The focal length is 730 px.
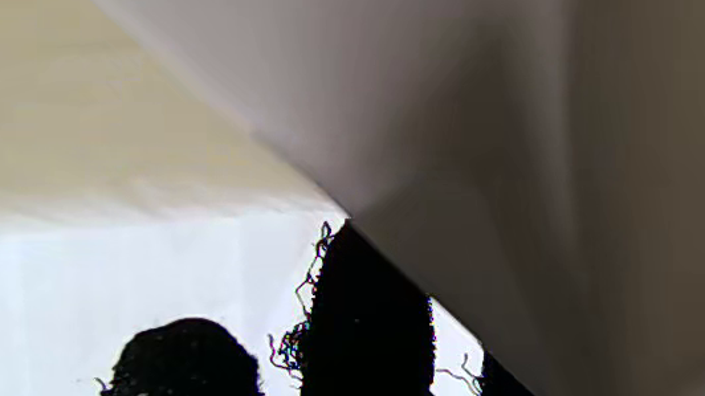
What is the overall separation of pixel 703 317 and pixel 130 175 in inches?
15.05

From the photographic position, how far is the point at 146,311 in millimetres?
446

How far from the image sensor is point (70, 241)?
0.424 m

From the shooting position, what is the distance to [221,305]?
0.464 meters

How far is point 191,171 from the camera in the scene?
0.435m

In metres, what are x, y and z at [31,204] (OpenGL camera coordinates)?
(-0.153, -0.006, -0.408)

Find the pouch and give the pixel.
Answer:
[561, 138]

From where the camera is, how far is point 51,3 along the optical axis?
0.407m

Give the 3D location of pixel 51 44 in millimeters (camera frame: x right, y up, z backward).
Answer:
(-140, 72, -407)

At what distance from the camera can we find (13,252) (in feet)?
1.361

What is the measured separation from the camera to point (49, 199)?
1.348 ft

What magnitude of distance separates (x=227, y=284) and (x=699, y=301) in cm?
40.6

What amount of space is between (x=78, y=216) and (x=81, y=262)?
2.8cm

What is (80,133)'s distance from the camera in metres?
0.413
